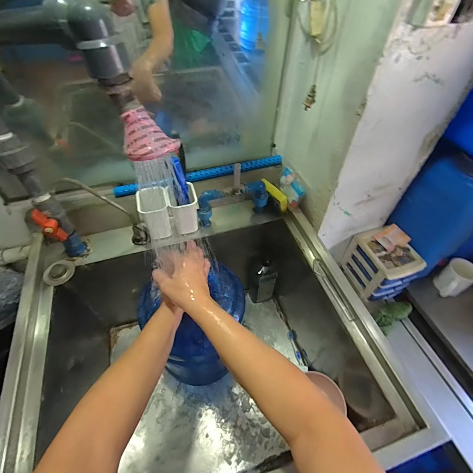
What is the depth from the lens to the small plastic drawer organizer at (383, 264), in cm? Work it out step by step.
Edges: (353, 236), (403, 290)
Real size parallel to the image plane ≈ 22.7 cm
Size in pixels = √((403 - 353)² + (290 - 236)²) = 74 px
Focal length ≈ 270 px
Distance from the camera = focal length · real size / size in pixels = 270 · 22.7 / 74 = 82.8 cm
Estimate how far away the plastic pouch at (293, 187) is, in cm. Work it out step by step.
Edges: (282, 169), (300, 202)
Real size parallel to the image plane ≈ 10.6 cm
Size in pixels = √((300 - 282)² + (202 - 169)²) = 38 px
Distance from the camera = focal length · real size / size in pixels = 270 · 10.6 / 38 = 75.3 cm
